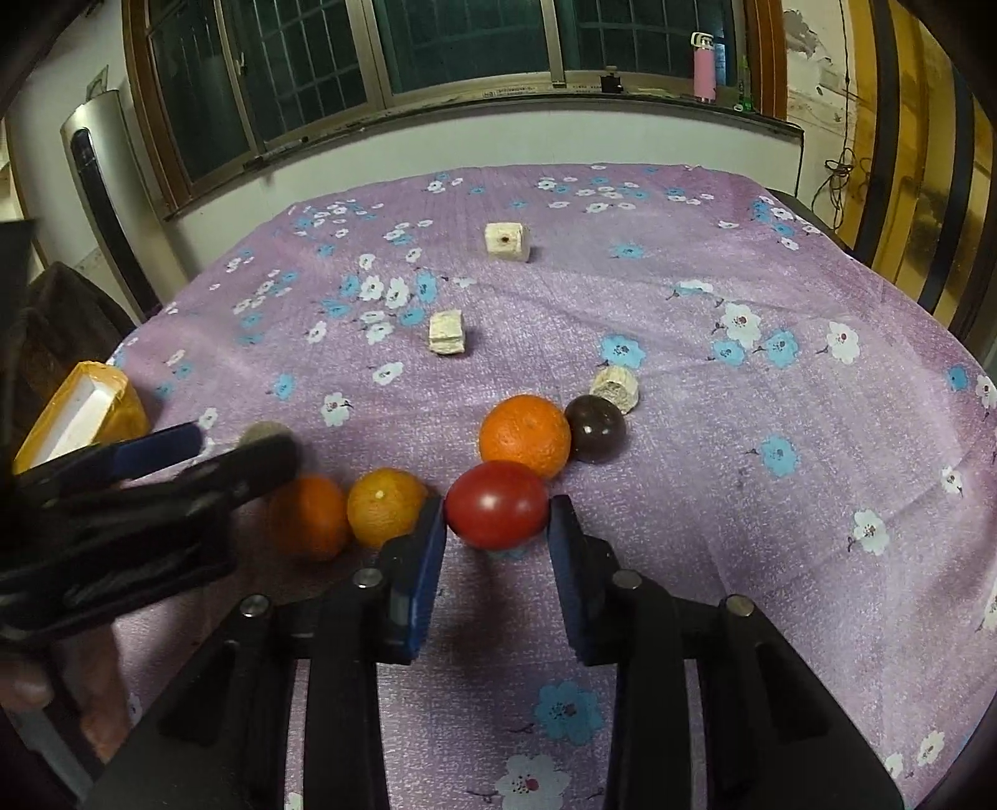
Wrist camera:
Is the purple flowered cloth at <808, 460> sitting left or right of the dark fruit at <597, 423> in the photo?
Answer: Right.
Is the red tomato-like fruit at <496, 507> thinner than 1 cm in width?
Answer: No.
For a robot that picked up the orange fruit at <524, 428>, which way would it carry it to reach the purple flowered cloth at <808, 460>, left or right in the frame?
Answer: Right.
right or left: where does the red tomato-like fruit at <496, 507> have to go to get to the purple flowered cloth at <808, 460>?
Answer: Right.
